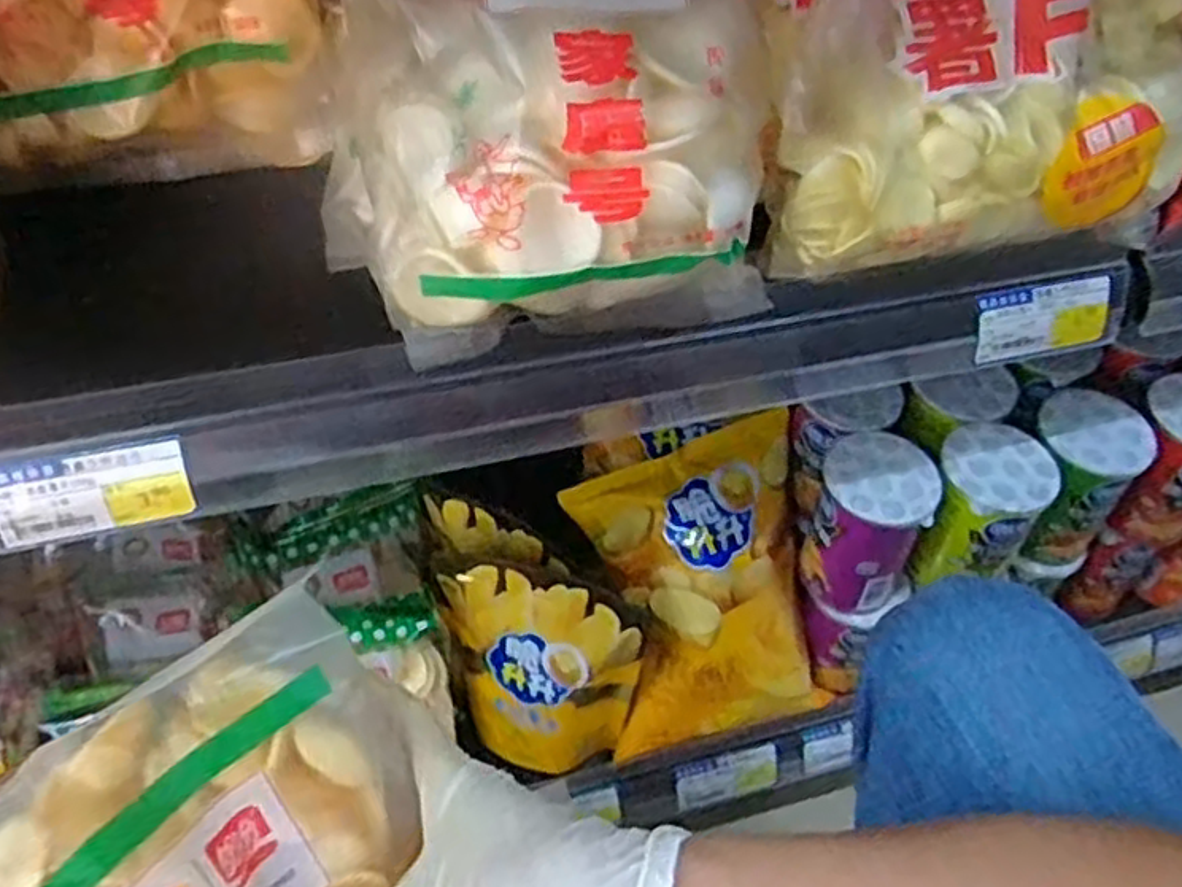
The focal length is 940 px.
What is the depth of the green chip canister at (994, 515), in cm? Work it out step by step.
Edge pixels: (988, 423), (988, 574)
Physical span ≈ 9.9 cm
Apparent span = 574 - 423 = 151 px
Distance = focal length · physical span / apparent span = 940 · 9.9 / 151 = 61.6 cm
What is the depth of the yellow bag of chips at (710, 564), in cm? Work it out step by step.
Edge pixels: (675, 450), (734, 730)
Physical span ≈ 19.2 cm
Apparent span = √((734 - 675)² + (730 - 450)²) = 286 px
Distance = focal length · physical span / apparent span = 940 · 19.2 / 286 = 63.1 cm
